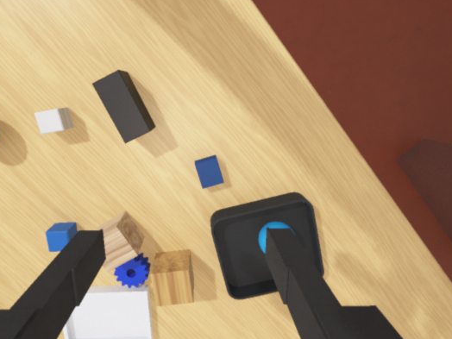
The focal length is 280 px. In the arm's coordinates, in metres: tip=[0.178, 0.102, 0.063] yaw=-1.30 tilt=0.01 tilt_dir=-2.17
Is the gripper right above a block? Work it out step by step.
Block: at (209, 172)
Spot straight below the gripper: (191, 168)
Offset right in the picture ≈ 0.018 m
Offset up in the picture ≈ -0.001 m
Picture right, in the arm's axes = (cos(yaw), sin(yaw)) = (cos(-1.30), sin(-1.30)) = (0.267, -0.964)
Picture up, in the arm's axes = (-sin(yaw), cos(yaw)) = (0.964, 0.267)
Move = offset right * picture right + offset up * picture up = 0.018 * (0.267, -0.964) + (-0.001) * (0.964, 0.267) = (0.004, -0.018) m
Goal = tip + move = (0.178, 0.102) + (0.004, -0.018) = (0.182, 0.084) m
Length of the move = sqrt(0.004^2 + (-0.018)^2) = 0.018 m
Lined up (within 0.02 m)? 0.018 < 0.02, so yes
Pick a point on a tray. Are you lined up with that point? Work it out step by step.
Tray: at (246, 247)
Spot straight below the gripper: (191, 168)
Offset right in the picture ≈ 0.063 m
Offset up in the picture ≈ -0.099 m
Picture right, in the arm's axes = (cos(yaw), sin(yaw)) = (cos(-1.30), sin(-1.30)) = (0.267, -0.964)
Picture up, in the arm's axes = (-sin(yaw), cos(yaw)) = (0.964, 0.267)
Move = offset right * picture right + offset up * picture up = 0.063 * (0.267, -0.964) + (-0.099) * (0.964, 0.267) = (-0.079, -0.087) m
Goal = tip + move = (0.178, 0.102) + (-0.079, -0.087) = (0.099, 0.015) m
Length of the move = sqrt((-0.079)^2 + (-0.087)^2) = 0.118 m
Lined up (within 0.02 m)? 0.118 >= 0.02, so no
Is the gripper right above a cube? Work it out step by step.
Cube: at (121, 241)
Spot straight below the gripper: (191, 168)
Offset right in the picture ≈ -0.074 m
Offset up in the picture ≈ -0.067 m
Picture right, in the arm's axes = (cos(yaw), sin(yaw)) = (cos(-1.30), sin(-1.30)) = (0.267, -0.964)
Picture up, in the arm's axes = (-sin(yaw), cos(yaw)) = (0.964, 0.267)
Move = offset right * picture right + offset up * picture up = -0.074 * (0.267, -0.964) + (-0.067) * (0.964, 0.267) = (-0.084, 0.053) m
Goal = tip + move = (0.178, 0.102) + (-0.084, 0.053) = (0.094, 0.155) m
Length of the move = sqrt((-0.084)^2 + 0.053^2) = 0.099 m
Lined up (within 0.02 m)? 0.099 >= 0.02, so no
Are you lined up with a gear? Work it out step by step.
Gear: at (131, 274)
Spot straight below the gripper: (191, 168)
Offset right in the picture ≈ -0.074 m
Offset up in the picture ≈ -0.127 m
Picture right, in the arm's axes = (cos(yaw), sin(yaw)) = (cos(-1.30), sin(-1.30)) = (0.267, -0.964)
Picture up, in the arm's axes = (-sin(yaw), cos(yaw)) = (0.964, 0.267)
Move = offset right * picture right + offset up * picture up = -0.074 * (0.267, -0.964) + (-0.127) * (0.964, 0.267) = (-0.142, 0.037) m
Goal = tip + move = (0.178, 0.102) + (-0.142, 0.037) = (0.036, 0.139) m
Length of the move = sqrt((-0.142)^2 + 0.037^2) = 0.147 m
Lined up (within 0.02 m)? 0.147 >= 0.02, so no
